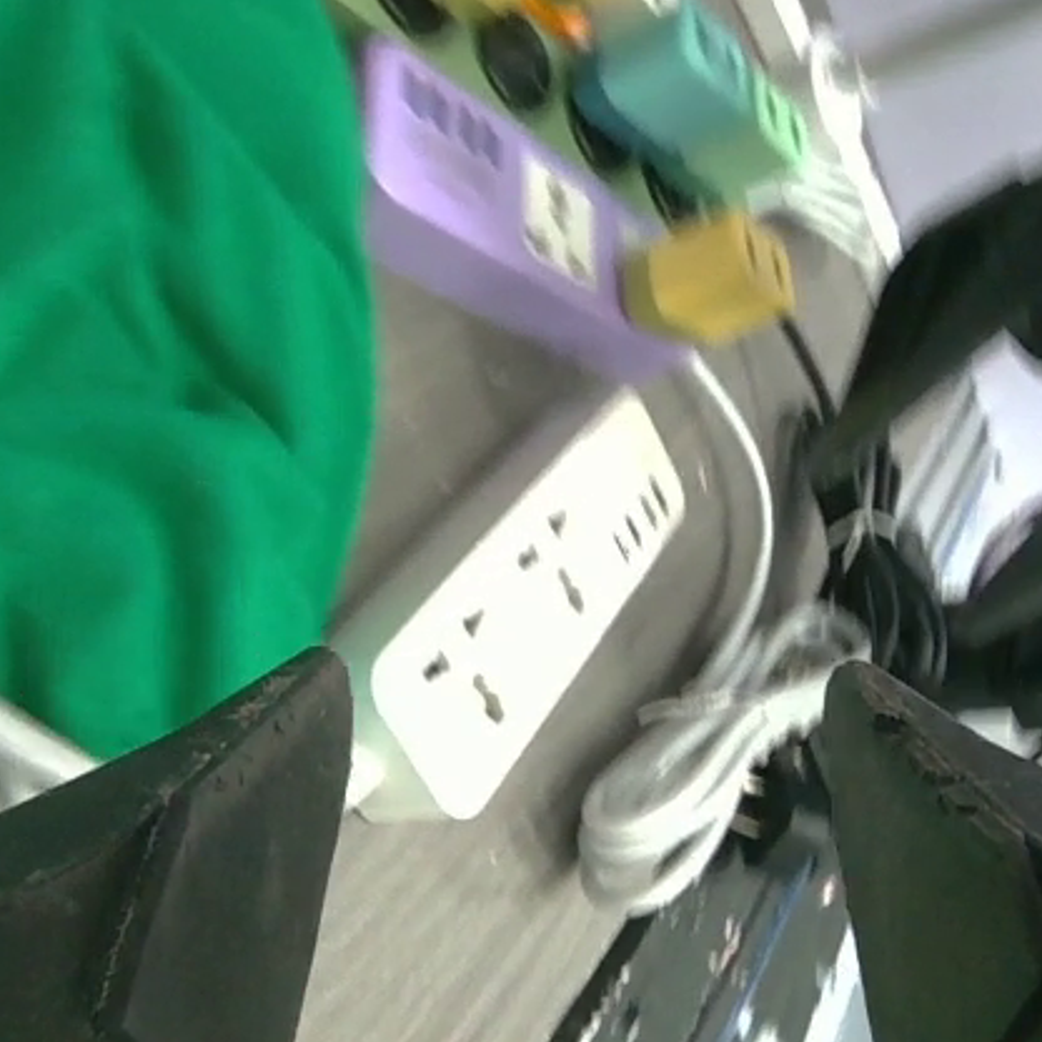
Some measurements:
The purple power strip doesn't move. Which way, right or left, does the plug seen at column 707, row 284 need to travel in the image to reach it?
left
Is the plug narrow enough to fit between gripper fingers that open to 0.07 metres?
yes
